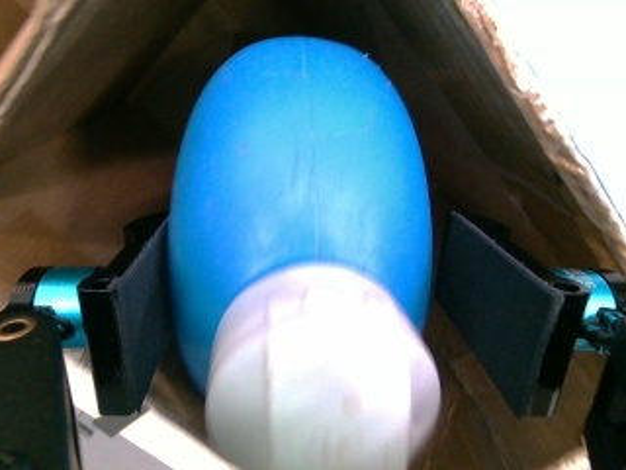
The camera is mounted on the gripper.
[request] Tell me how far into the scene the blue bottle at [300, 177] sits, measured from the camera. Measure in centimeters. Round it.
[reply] 8 centimeters
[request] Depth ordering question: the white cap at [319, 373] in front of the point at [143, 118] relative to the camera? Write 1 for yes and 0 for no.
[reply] 1
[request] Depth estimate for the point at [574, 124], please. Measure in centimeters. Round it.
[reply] 25 centimeters
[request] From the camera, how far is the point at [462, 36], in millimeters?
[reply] 81 millimeters
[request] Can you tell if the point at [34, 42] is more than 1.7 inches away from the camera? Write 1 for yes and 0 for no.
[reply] 1
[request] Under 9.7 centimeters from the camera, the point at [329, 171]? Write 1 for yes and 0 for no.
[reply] 1
